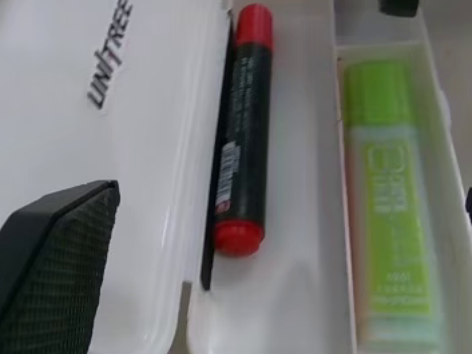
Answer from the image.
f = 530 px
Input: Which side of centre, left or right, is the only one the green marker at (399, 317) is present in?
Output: right
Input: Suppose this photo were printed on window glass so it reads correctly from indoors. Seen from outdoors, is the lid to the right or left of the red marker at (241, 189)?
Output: right
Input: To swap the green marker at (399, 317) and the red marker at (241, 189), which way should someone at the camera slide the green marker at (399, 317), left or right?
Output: left
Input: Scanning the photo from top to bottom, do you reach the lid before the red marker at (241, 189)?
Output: yes
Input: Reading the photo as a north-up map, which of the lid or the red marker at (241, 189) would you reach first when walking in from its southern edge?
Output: the red marker
